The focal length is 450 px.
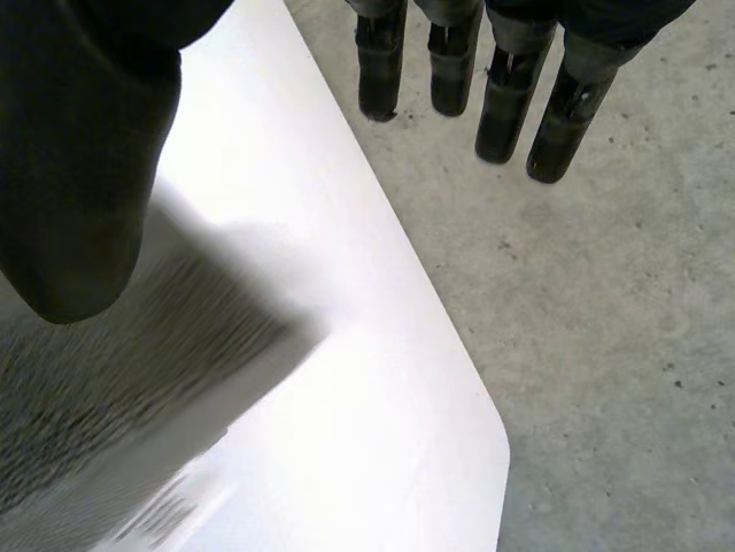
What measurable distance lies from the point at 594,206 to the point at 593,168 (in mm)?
43

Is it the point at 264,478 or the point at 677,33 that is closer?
the point at 264,478

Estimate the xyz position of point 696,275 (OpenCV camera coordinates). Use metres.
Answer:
(0.367, 0.003, 0.494)

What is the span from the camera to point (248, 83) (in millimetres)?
438

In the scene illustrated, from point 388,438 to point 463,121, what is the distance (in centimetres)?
39.2

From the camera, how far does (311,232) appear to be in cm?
41.7

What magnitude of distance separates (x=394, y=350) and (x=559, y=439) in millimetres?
313

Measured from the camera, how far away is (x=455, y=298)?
1.975ft

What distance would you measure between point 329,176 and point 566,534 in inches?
22.27

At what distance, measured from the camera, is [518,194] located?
548 millimetres

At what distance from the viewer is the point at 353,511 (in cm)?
27.2

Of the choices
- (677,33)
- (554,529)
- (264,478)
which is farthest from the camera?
(554,529)

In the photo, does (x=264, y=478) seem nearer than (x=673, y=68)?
Yes

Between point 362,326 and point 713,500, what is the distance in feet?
1.602

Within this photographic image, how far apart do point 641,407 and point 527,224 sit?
25.9cm

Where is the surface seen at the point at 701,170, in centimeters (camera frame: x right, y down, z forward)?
(35.8, -10.8, 47.5)

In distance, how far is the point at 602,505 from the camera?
1.903ft

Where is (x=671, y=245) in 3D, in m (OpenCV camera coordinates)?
(0.341, -0.030, 0.497)

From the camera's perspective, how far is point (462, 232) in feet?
1.911

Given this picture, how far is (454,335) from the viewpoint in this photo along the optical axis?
0.590m

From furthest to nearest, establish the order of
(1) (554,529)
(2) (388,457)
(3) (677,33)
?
(1) (554,529) > (3) (677,33) > (2) (388,457)

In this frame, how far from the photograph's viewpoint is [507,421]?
23.89 inches

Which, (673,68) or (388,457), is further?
(673,68)
